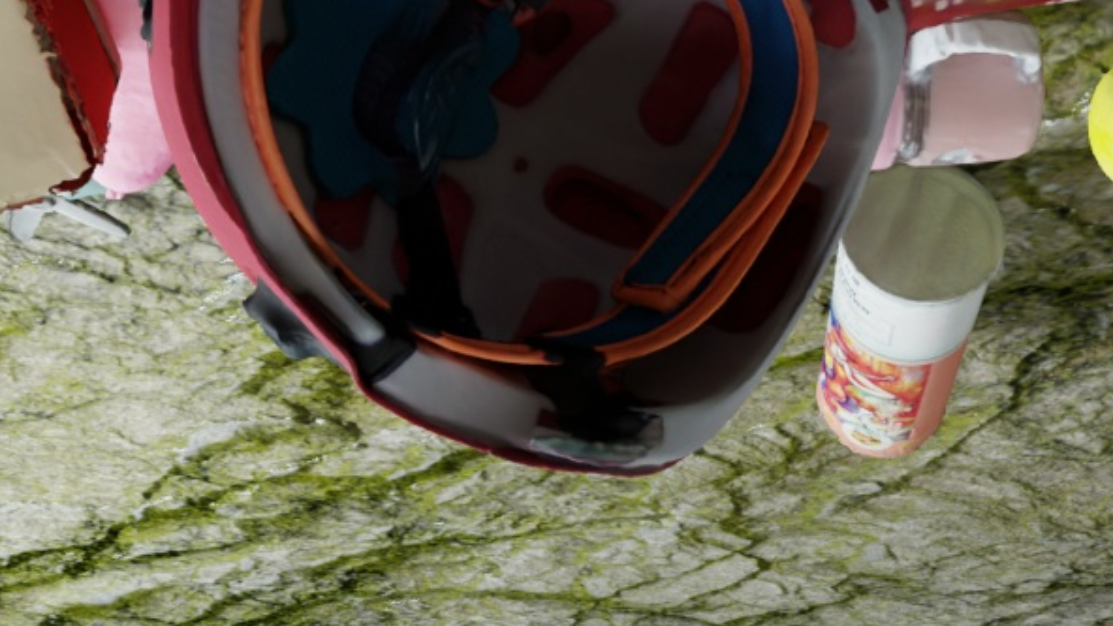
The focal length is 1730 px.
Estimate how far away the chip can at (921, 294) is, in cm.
84.3
